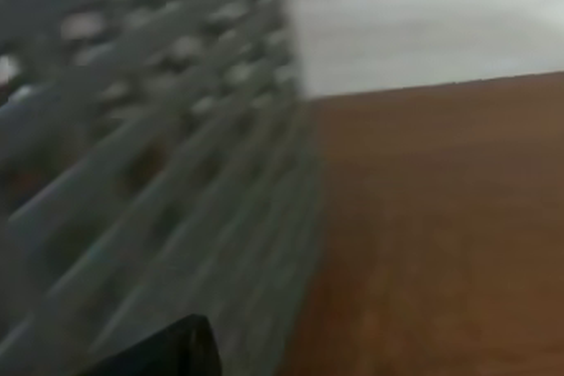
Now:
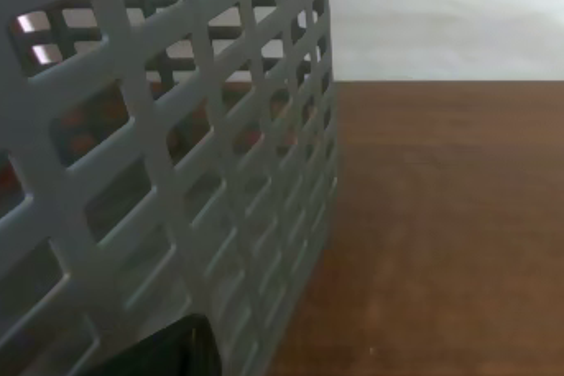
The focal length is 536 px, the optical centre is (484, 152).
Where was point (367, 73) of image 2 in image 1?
[347, 85]
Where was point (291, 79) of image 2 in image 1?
[257, 102]
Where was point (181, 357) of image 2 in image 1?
on the gripper
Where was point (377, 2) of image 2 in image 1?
[350, 14]
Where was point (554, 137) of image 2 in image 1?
[538, 130]
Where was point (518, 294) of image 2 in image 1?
[510, 292]
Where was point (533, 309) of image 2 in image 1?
[526, 305]
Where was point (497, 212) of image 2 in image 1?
[485, 212]
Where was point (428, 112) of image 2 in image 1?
[411, 119]
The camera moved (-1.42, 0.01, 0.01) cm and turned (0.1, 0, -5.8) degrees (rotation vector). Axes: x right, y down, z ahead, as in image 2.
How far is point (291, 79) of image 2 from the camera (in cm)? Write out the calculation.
Match in image 1: (257, 102)
Lens distortion: small
With the camera's turn undone = (257, 102) rotated by (-0.1, 0, 5.8) degrees = (263, 80)
Disparity in x = 263 - 291 = -28 px
Pixels from centre = 263 - 484 = -221 px
Depth = (focal length * move right - pixels from centre * move ahead) / disparity = (536 * (-1.42) - (-221) * 0.01) / (-28) = (-761.12 - (-2.21)) / (-28) = -758.91 / (-28) = 27.1 cm
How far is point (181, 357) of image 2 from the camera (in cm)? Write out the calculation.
Match in image 1: it moves with the camera, so can't triangulate
Depth by eye ≈ 8.6 cm
